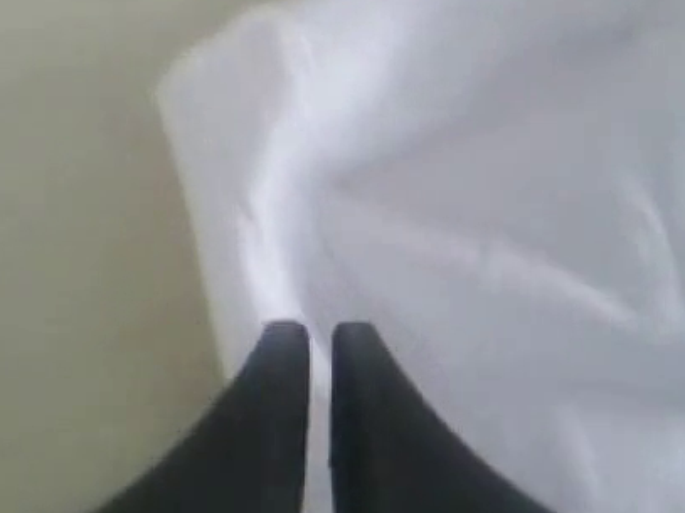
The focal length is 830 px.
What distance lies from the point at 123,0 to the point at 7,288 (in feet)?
0.240

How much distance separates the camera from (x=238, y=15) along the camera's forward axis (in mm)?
206

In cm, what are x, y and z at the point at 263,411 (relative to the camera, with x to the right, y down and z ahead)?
(-0.9, 1.8, 9.8)

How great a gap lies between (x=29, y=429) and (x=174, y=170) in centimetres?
6.8

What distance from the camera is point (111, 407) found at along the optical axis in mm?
199

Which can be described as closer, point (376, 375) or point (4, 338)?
point (376, 375)

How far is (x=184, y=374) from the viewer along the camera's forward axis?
20.5 cm

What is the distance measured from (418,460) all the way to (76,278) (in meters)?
0.131

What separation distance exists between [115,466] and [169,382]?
0.023m

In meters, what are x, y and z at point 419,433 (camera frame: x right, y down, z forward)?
(0.008, 0.019, 0.091)

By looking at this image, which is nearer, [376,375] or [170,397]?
[376,375]

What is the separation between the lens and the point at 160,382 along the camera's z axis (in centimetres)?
20.3

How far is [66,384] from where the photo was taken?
0.642 ft

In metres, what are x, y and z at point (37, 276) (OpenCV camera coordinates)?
(-0.070, 0.005, 0.193)

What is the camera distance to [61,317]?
0.638ft

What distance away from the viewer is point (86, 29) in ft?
0.639

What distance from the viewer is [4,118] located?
0.190m

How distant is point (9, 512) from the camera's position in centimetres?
19.3

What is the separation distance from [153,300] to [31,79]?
2.33 inches
